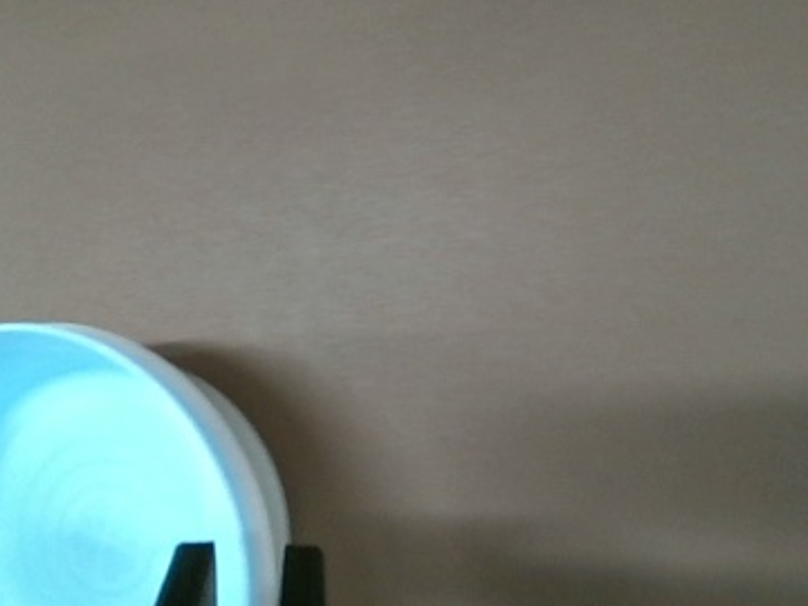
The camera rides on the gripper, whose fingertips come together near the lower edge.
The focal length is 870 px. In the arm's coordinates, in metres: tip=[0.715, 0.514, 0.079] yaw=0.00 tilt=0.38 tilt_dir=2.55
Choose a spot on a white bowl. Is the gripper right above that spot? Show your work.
White bowl: at (12, 497)
Where the gripper would land: (357, 522)
Gap right in the picture ≈ -0.095 m
Gap up in the picture ≈ 0.006 m
Picture right, in the arm's axes = (cos(yaw), sin(yaw)) = (cos(0.00), sin(0.00)) = (1.000, 0.000)
Picture up, in the arm's axes = (-sin(yaw), cos(yaw)) = (0.000, 1.000)
Move = gap right × picture right + gap up × picture up = -0.095 × (1.000, 0.000) + 0.006 × (0.000, 1.000) = (-0.095, 0.006) m
Target = tip + move = (0.715, 0.514) + (-0.095, 0.006) = (0.620, 0.520) m
Length of the move = √((-0.095)² + 0.006²) = 0.095 m
Lined up (within 0.02 m)? 0.095 ≥ 0.02, so no
